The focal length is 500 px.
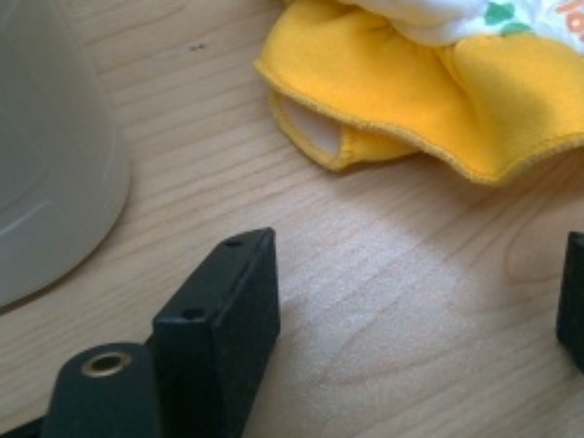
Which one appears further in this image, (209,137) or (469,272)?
(209,137)

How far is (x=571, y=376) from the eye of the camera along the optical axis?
0.307ft

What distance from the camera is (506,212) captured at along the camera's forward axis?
0.115 metres

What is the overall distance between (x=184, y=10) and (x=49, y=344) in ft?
0.360

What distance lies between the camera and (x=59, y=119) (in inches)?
3.96

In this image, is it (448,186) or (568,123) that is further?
(448,186)

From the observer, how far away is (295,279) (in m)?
0.114

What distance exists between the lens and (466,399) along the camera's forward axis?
3.72 inches

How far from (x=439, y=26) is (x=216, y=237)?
7.0 centimetres

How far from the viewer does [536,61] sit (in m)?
0.098

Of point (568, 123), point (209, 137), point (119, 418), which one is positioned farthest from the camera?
point (209, 137)

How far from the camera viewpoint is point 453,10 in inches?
4.27

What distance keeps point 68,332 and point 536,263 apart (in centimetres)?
10.4

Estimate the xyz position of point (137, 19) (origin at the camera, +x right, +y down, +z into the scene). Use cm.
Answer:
(-4.7, -6.2, 16.9)

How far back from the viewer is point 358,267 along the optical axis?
0.113 m

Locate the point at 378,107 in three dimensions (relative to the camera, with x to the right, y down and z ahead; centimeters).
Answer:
(2.0, -2.6, 11.6)

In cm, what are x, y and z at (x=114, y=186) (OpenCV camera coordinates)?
(-4.0, -0.7, 12.2)

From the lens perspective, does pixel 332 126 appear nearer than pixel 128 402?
No

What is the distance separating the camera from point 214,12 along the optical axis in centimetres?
16.8

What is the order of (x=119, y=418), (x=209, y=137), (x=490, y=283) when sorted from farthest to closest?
(x=209, y=137), (x=490, y=283), (x=119, y=418)

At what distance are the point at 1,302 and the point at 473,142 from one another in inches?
4.19

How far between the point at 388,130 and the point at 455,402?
2.33 inches
